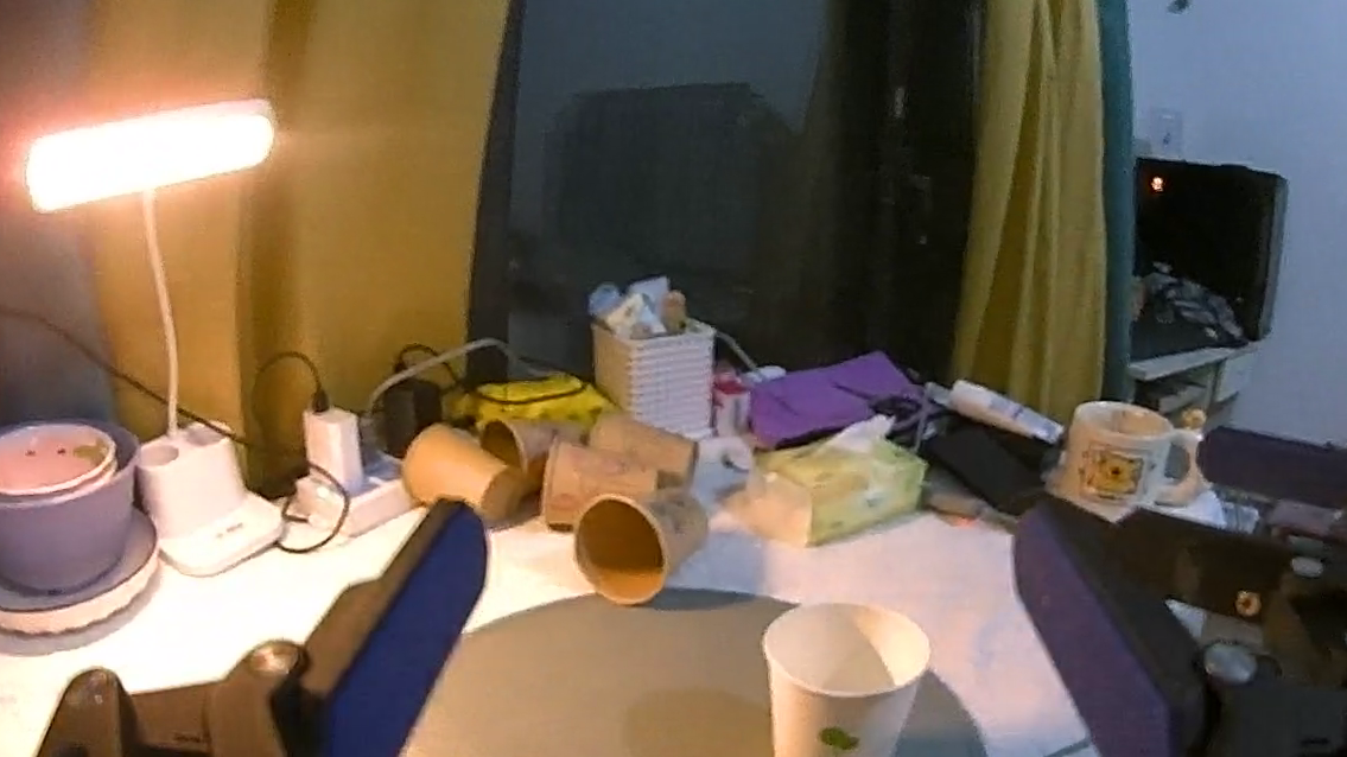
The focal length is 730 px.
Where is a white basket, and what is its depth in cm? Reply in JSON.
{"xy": [660, 381], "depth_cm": 70.7}
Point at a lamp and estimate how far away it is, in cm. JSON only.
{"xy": [211, 521], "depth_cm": 42.4}
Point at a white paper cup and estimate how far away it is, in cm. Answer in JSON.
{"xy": [844, 666], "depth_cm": 31.8}
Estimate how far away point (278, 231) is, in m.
0.487
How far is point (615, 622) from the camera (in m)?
0.425
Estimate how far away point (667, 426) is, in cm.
72.1
